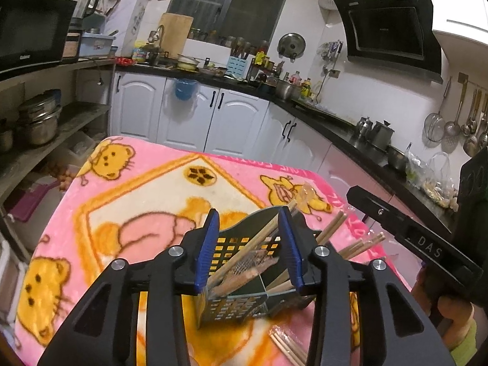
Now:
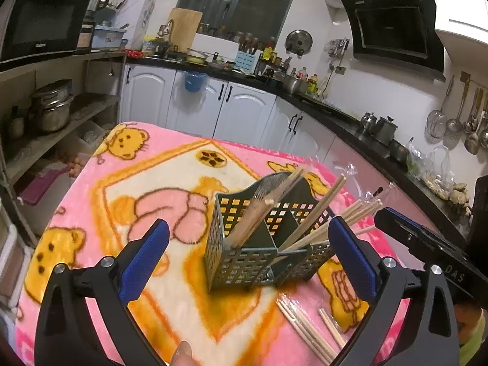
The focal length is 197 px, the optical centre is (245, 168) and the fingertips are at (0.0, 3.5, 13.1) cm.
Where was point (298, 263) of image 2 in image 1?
[291, 299]
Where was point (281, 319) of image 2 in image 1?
[274, 351]
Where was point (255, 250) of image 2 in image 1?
[243, 296]
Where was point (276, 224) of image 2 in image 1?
[271, 249]
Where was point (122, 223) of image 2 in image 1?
[106, 253]
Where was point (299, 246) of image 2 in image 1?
[292, 285]
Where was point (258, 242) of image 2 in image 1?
[246, 289]
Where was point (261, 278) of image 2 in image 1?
[252, 313]
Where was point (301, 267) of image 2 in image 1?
[295, 300]
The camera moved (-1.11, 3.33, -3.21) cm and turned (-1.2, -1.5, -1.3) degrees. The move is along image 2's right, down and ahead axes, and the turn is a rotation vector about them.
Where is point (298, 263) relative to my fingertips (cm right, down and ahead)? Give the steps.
In image 1: (291, 299)
Lens distortion: too large to triangulate
Depth ≈ 23.2 cm
Right of the camera ≈ 6.9 cm
Down from the camera ≈ 12.6 cm
From the fingertips = (right, down, depth) - fingertips = (6.9, 12.6, 23.2) - (0.0, 3.5, 13.1) = (6.9, 9.1, 10.1) cm
Would closing now pinch that exact spot? no
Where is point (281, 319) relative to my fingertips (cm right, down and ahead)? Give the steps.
In image 1: (274, 351)
Lens distortion: too large to triangulate
Depth ≈ 21.5 cm
Right of the camera ≈ 5.0 cm
Down from the camera ≈ 21.4 cm
From the fingertips = (right, down, depth) - fingertips = (5.0, 21.4, 21.5) - (0.0, 3.5, 13.1) = (5.0, 17.9, 8.4) cm
Would closing now pinch that exact spot? no
